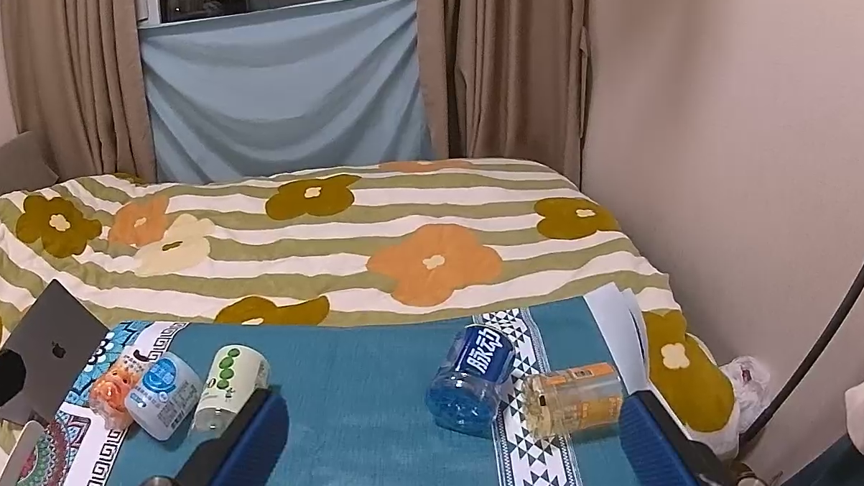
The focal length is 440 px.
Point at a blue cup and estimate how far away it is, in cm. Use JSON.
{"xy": [474, 379], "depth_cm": 37.4}
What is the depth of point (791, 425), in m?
0.620
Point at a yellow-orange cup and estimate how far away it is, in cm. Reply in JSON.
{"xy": [574, 404], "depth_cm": 35.7}
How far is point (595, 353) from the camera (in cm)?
47.4
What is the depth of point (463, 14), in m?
1.289
